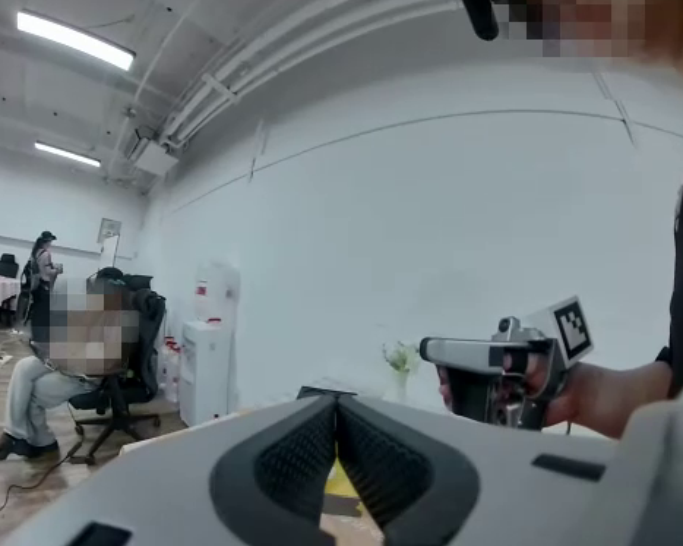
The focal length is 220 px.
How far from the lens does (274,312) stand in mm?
1369

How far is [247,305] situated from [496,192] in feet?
5.352

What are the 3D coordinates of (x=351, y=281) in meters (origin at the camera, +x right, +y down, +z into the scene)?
(0.054, 0.045, 1.141)

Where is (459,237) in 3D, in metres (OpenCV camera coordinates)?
(0.526, -0.160, 0.924)

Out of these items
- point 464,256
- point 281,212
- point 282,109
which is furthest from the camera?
point 282,109

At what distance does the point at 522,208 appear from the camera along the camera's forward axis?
810 millimetres

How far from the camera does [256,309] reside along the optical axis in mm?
1451

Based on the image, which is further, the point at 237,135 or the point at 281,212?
the point at 237,135

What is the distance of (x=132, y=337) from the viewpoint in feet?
3.271

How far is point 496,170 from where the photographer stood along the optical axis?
885 mm

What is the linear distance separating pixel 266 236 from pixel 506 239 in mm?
1422

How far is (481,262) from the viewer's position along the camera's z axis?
86.5cm

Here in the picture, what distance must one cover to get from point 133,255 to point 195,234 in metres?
3.570

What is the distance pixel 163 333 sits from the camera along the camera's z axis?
88.77 inches

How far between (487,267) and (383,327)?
1.743 ft

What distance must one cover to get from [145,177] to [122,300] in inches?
170.25

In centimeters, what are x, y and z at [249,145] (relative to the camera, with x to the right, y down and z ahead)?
(-88.1, -126.6, 191.3)

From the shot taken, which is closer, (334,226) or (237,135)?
(334,226)

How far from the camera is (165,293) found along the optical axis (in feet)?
7.966

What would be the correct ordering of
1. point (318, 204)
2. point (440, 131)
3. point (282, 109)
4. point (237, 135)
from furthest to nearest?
1. point (237, 135)
2. point (282, 109)
3. point (318, 204)
4. point (440, 131)

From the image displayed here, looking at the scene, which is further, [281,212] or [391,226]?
[281,212]

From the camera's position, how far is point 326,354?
113.1cm

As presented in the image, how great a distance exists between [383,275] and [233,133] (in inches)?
96.58
